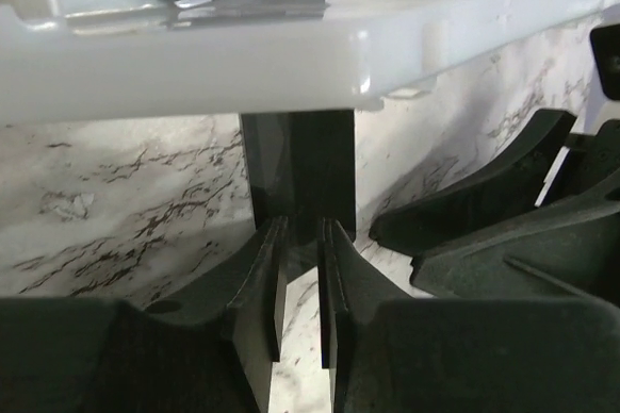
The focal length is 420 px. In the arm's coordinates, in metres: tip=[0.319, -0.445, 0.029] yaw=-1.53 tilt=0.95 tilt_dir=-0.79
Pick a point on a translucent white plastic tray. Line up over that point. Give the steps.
Translucent white plastic tray: at (63, 53)
Going straight down, the gripper lands at: (280, 219)
Gap right in the image ≈ -0.078 m
Gap up in the image ≈ 0.060 m
Image right, in the arm's axes = (cos(yaw), sin(yaw)) = (cos(-1.53), sin(-1.53)) = (0.041, -0.999)
Image up, in the arm's axes = (-sin(yaw), cos(yaw)) = (0.999, 0.041)
Move = gap right × image right + gap up × image up = -0.078 × (0.041, -0.999) + 0.060 × (0.999, 0.041) = (0.057, 0.080) m
Target = tip + move = (0.319, -0.445) + (0.057, 0.080) = (0.376, -0.365) m
Length of the move = √(0.057² + 0.080²) = 0.098 m
Lined up before moving (within 0.02 m)? 0.098 ≥ 0.02, so no
